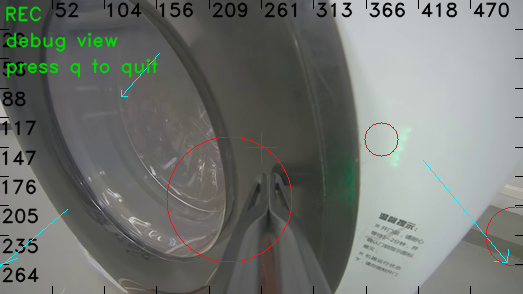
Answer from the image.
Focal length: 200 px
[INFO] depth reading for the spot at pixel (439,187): 11.3cm
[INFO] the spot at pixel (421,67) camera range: 11.0cm
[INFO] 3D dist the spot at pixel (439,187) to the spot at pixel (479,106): 4.6cm
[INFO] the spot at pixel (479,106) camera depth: 9.6cm
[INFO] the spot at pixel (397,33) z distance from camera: 11.1cm
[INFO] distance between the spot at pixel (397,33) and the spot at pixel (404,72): 2.2cm
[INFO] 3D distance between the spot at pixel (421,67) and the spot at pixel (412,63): 0.6cm
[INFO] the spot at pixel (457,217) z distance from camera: 11.5cm
